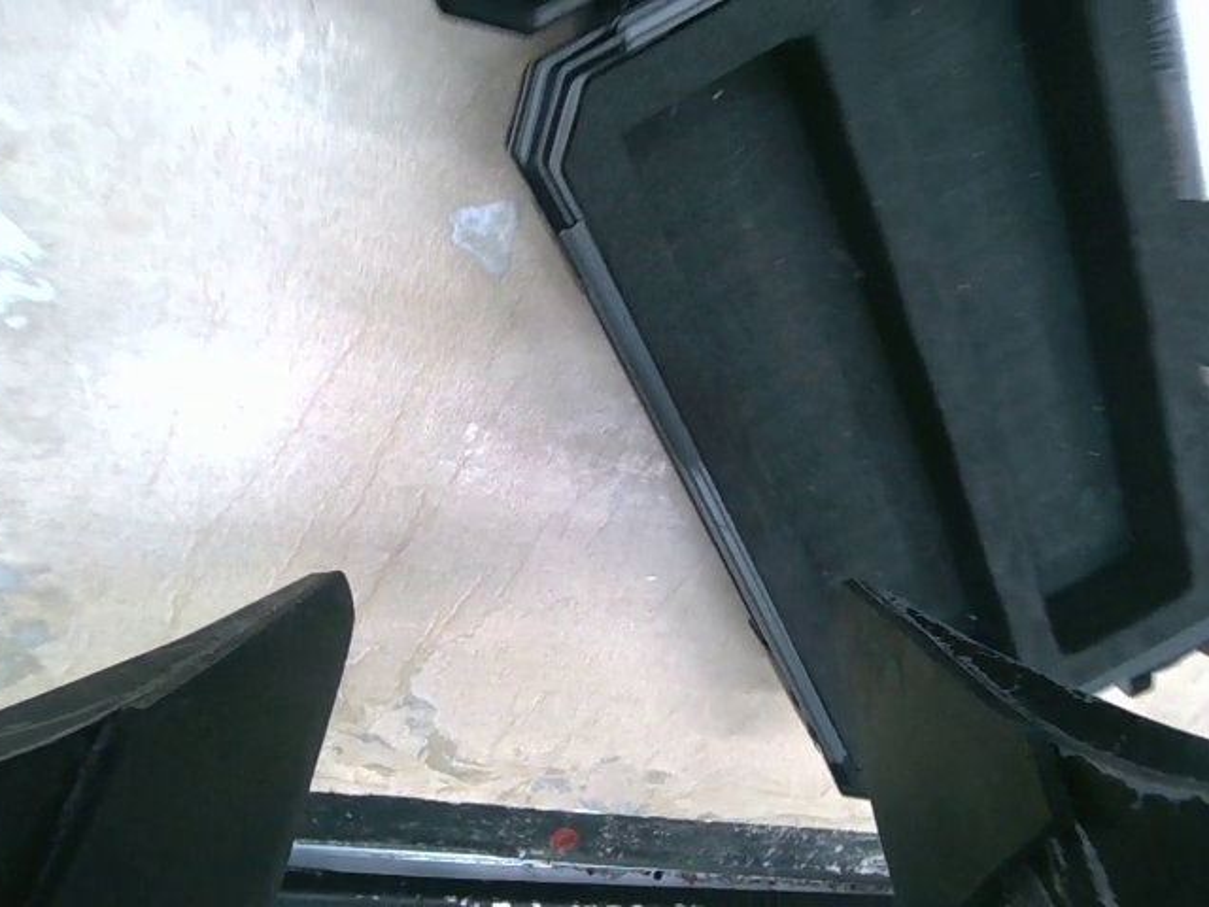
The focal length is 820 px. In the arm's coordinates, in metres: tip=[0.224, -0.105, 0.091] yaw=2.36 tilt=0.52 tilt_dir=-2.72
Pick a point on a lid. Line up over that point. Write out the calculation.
Lid: pixel (919, 293)
Going straight down, the gripper lands at: (544, 444)
Error right in the image ~ 0.073 m
Error up in the image ~ 0.049 m
Image right, in the arm's axes = (cos(yaw), sin(yaw)) = (cos(2.36), sin(2.36)) = (-0.710, 0.704)
Image up, in the arm's axes = (-sin(yaw), cos(yaw)) = (-0.704, -0.710)
Move = error right * image right + error up * image up = 0.073 * (-0.710, 0.704) + 0.049 * (-0.704, -0.710) = (-0.086, 0.017) m
Goal = tip + move = (0.224, -0.105) + (-0.086, 0.017) = (0.138, -0.088) m
Distance to move = sqrt((-0.086)**2 + 0.017**2) = 0.088 m
Lined up already (within 0.02 m)? 0.088 >= 0.02, so no
